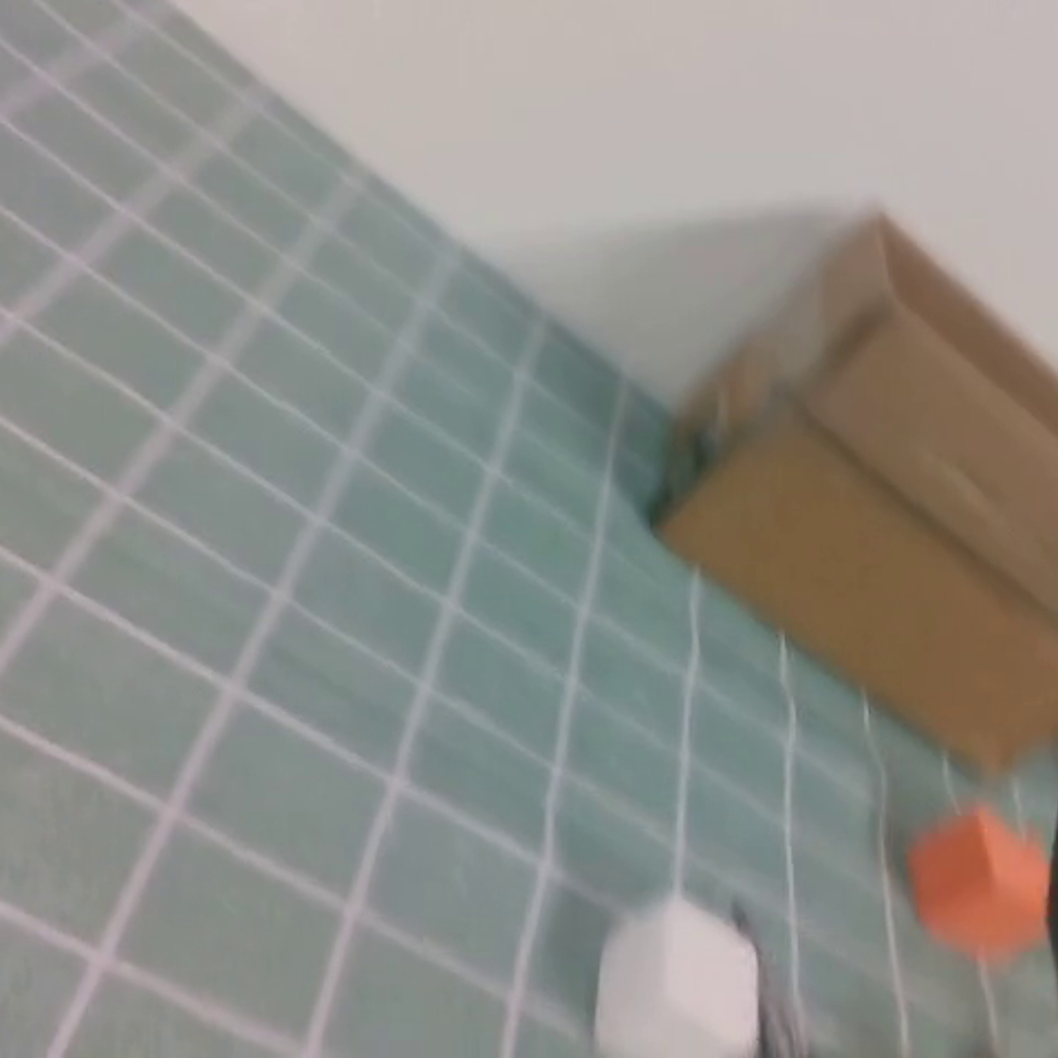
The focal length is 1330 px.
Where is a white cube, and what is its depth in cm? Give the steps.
Pixel: (677, 990)
Opposite edges: (600, 977), (757, 977)
Span in the image = 757 - 600 = 157 px
Real span ≈ 4.1 cm
Depth = focal length * real span / span in the image = 1330 * 4.1 / 157 = 34.7 cm
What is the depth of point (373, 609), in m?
0.381
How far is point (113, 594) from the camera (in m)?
0.324
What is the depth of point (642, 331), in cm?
58.8
